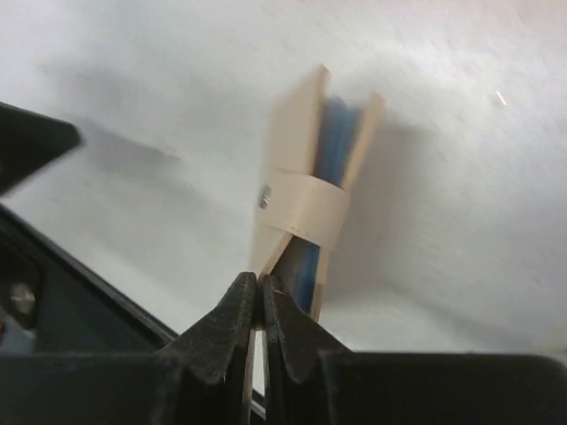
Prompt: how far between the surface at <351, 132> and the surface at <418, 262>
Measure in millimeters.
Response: ~75 mm

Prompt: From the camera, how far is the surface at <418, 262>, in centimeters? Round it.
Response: ~20 cm

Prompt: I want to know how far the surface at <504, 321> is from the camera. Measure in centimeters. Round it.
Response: ~18 cm

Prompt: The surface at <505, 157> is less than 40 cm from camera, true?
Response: yes

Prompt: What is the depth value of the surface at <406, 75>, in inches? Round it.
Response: ~8 in

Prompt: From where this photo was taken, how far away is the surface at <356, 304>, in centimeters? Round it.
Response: ~22 cm

